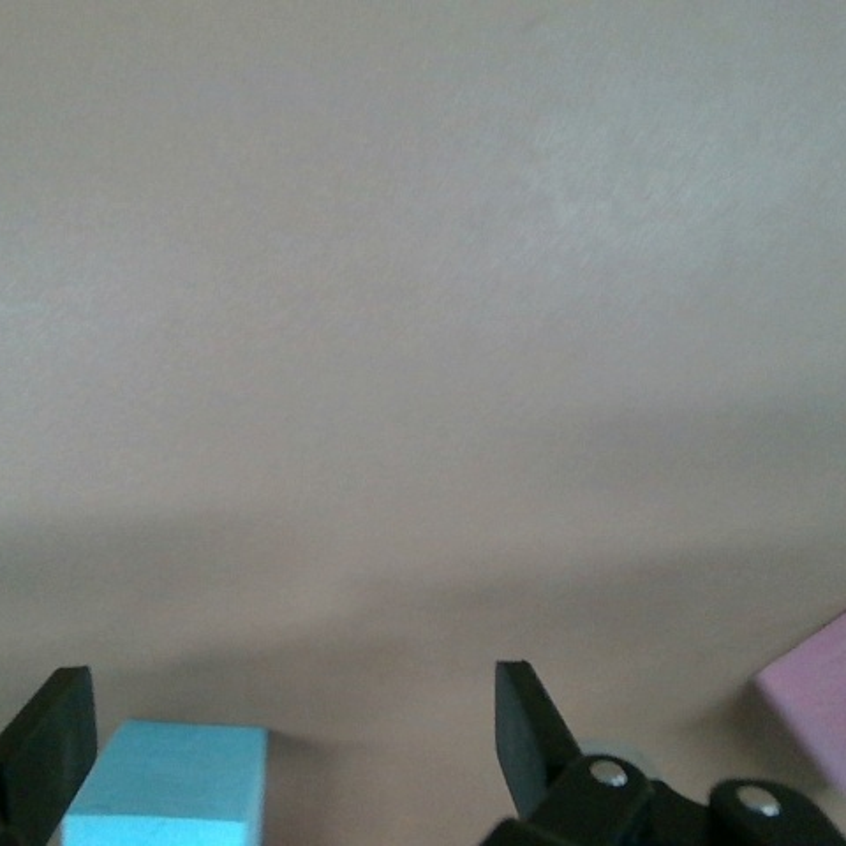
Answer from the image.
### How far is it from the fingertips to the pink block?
21.3 cm

